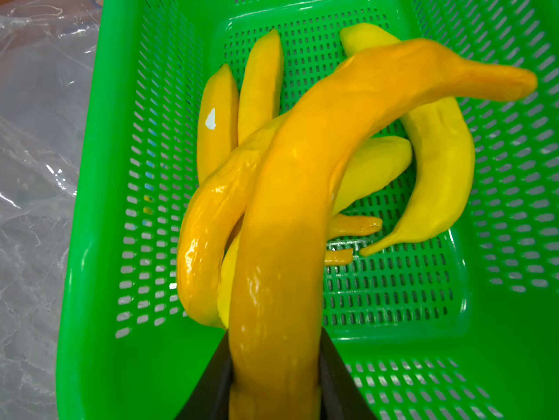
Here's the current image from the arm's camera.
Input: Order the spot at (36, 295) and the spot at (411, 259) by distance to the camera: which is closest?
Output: The spot at (411, 259) is closer to the camera.
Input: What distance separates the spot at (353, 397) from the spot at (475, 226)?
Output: Close to 0.164m.
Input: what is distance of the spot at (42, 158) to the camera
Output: 0.249m.
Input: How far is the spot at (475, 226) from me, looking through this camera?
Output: Close to 0.169m.
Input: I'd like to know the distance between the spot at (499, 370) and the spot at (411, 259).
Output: Somewhere around 0.074m.
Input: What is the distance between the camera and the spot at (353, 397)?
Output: Maybe 0.062m.
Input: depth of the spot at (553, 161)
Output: 0.126m.
